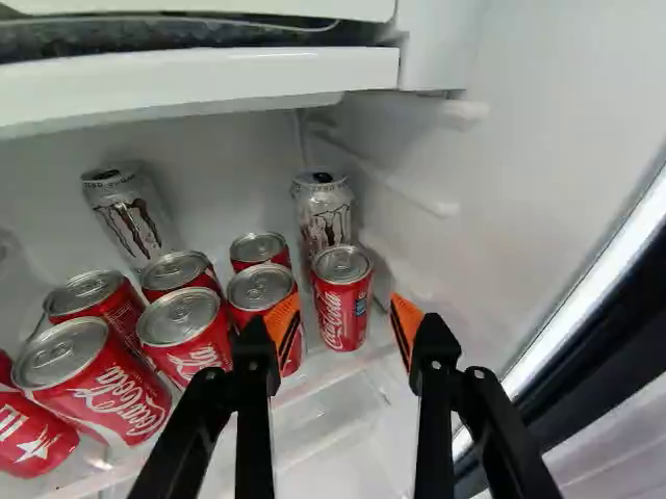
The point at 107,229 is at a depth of 0.266m.
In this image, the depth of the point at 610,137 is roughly 0.094m.
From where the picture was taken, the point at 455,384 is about 0.118m away.
